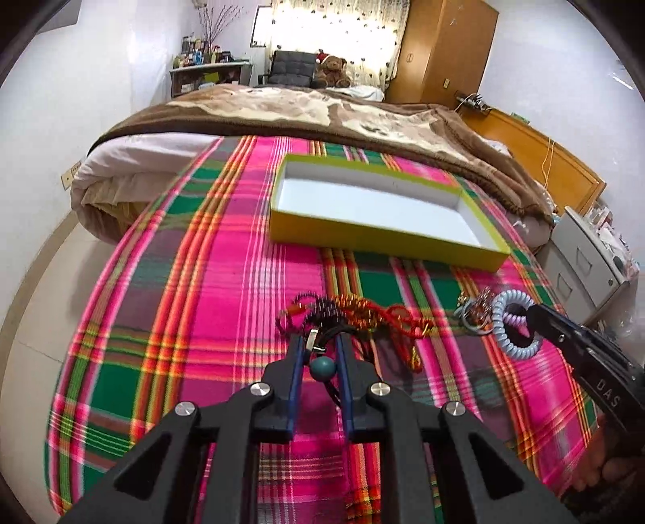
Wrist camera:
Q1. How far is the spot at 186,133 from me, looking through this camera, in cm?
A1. It's roughly 47.6 centimeters from the lens.

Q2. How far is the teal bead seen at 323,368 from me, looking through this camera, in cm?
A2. It's roughly 10.6 centimeters from the lens.

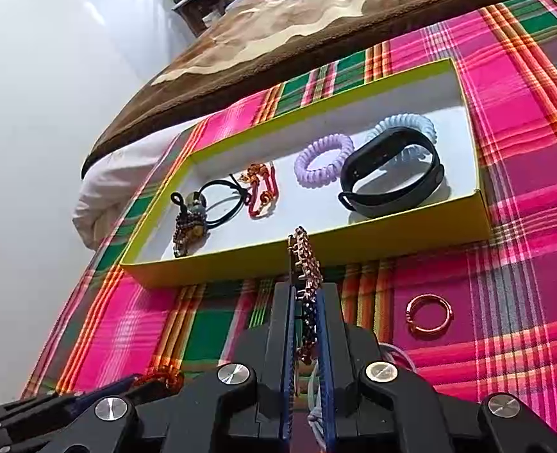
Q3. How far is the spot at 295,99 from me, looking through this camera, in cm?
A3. It's roughly 43.2 centimeters from the lens.

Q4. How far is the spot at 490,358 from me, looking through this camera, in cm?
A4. It's roughly 14.3 centimeters from the lens.

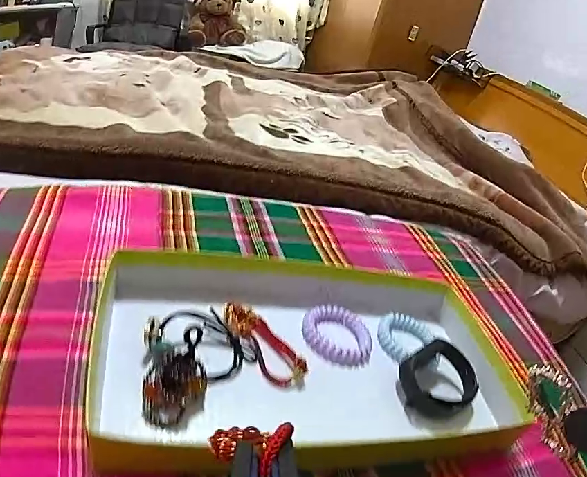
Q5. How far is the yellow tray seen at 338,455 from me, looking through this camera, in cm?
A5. It's roughly 19.1 centimeters from the lens.

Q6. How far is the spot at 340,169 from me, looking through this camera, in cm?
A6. It's roughly 77.1 centimeters from the lens.

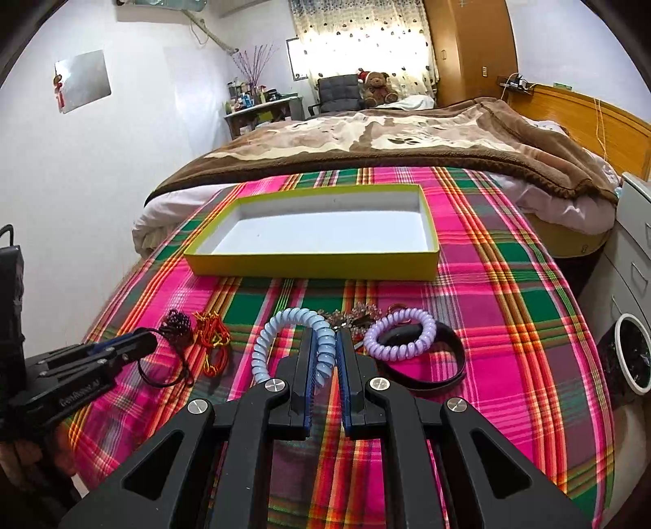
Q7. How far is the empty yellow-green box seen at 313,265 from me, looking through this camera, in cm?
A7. It's roughly 23.1 centimeters from the lens.

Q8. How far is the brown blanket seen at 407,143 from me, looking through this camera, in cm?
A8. It's roughly 83.2 centimeters from the lens.

